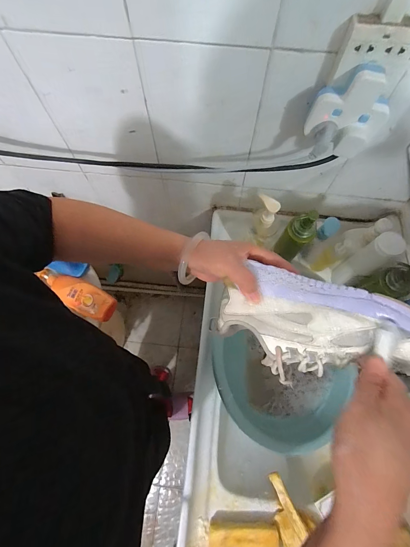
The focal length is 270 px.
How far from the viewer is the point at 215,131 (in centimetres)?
52.6

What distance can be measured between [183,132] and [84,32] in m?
0.208

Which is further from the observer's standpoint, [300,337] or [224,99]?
[224,99]

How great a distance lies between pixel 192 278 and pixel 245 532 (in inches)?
19.90

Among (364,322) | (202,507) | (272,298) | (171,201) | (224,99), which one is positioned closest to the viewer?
(364,322)

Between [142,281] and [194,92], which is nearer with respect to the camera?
[194,92]

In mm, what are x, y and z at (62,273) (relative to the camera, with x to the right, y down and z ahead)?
(-458, -1, 866)

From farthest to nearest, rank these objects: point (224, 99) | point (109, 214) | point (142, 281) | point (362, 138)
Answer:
point (142, 281) > point (224, 99) > point (362, 138) > point (109, 214)

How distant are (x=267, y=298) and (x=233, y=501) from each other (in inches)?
19.72

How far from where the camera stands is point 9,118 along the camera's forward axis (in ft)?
1.810

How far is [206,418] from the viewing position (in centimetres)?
59.3

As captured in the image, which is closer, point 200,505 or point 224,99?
point 224,99

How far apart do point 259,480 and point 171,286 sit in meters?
0.995

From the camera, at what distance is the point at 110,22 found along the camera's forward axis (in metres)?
0.380

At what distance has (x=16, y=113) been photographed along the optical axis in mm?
541

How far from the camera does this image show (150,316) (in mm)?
1433

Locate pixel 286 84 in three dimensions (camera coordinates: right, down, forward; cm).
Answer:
(13.0, -30.2, 42.8)

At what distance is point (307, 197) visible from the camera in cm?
67.4

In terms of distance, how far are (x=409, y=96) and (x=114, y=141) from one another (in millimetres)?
536

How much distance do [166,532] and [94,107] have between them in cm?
153.8

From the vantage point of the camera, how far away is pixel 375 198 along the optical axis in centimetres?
64.8

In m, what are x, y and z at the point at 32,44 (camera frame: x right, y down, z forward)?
(-0.267, -0.355, 0.416)

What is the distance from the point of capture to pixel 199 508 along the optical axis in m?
0.532
